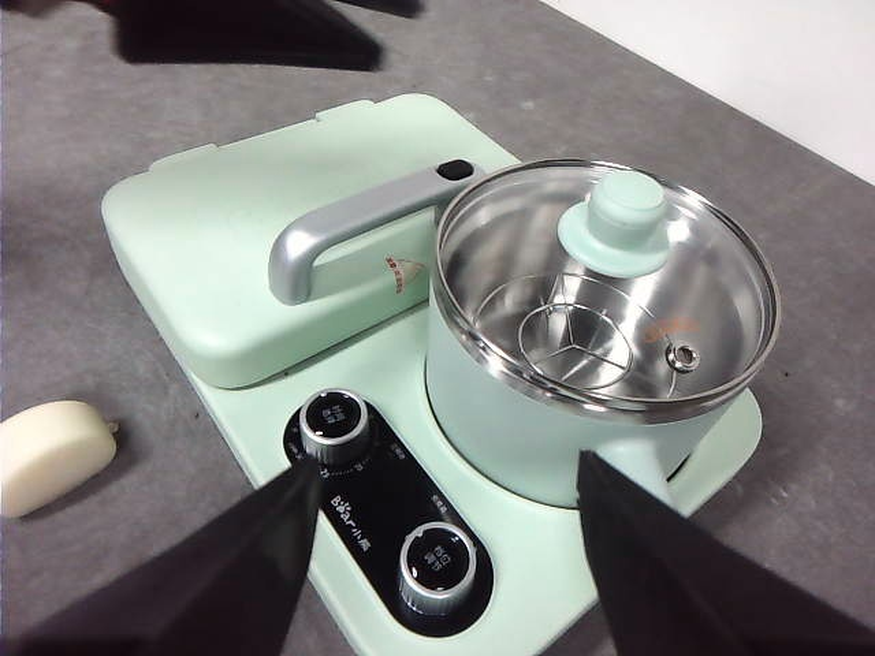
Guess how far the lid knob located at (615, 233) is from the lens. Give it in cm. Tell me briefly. Roughly 25.1 cm.
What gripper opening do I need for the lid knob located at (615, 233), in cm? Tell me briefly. About 4.4 cm across.
